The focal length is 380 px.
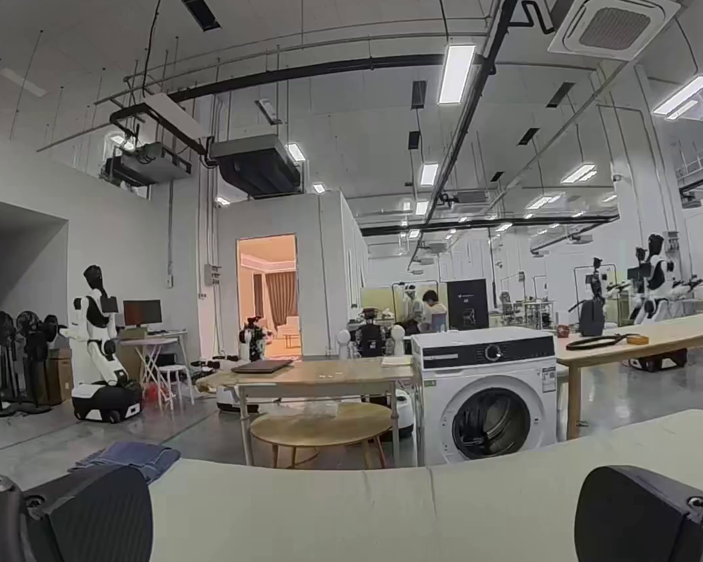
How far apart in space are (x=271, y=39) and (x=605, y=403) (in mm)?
6365

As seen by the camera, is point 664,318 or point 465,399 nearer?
point 465,399

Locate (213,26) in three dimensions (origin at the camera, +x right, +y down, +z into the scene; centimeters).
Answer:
(-211.9, -389.0, 468.6)

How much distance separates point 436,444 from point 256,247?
6047 millimetres

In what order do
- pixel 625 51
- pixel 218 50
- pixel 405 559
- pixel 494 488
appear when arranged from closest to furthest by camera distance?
pixel 405 559 → pixel 494 488 → pixel 625 51 → pixel 218 50

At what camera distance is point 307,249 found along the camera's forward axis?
6.645 m

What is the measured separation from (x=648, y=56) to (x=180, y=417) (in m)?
9.506

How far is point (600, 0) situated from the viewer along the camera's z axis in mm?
2060

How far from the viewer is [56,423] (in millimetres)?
2836

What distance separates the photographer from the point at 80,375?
13.084ft

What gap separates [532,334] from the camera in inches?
60.40

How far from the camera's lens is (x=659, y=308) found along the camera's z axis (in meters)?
3.413

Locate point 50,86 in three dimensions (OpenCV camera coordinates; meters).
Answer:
(-5.624, -3.631, 4.973)

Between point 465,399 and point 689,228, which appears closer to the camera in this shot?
point 465,399

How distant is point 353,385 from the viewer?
61.36 inches

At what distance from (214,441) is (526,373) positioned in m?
2.438

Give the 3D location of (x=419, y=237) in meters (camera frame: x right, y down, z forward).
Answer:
(1.584, -1.028, 8.718)

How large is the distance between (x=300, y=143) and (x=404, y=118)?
8.586ft

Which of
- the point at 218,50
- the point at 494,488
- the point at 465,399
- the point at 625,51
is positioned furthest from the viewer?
the point at 218,50

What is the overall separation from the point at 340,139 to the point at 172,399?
7.029m

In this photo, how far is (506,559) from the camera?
0.507 metres

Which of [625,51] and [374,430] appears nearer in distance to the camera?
[374,430]

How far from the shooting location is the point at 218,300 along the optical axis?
6.562 m
